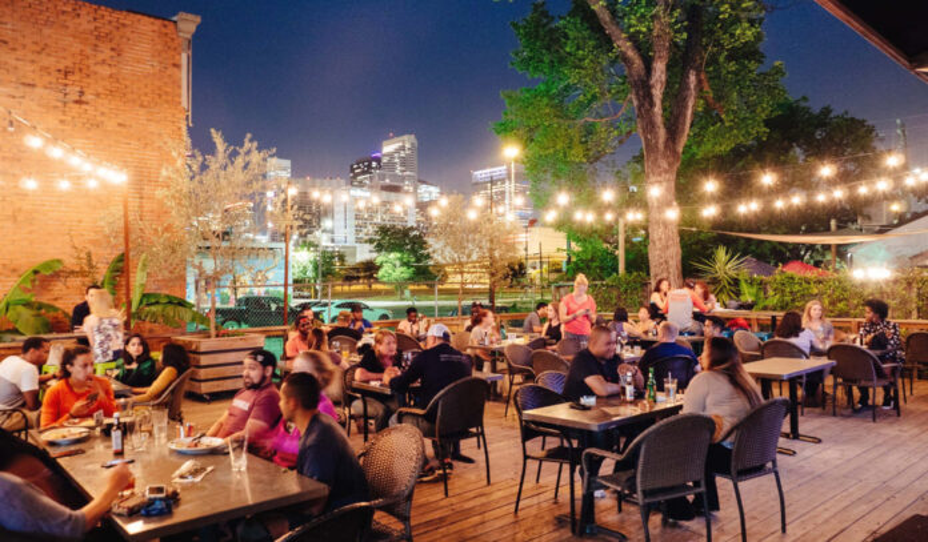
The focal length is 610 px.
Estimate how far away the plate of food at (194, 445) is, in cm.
367.6
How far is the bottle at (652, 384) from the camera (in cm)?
505.9
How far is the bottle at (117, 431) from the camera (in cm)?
364.5
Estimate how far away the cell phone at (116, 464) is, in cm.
344.6
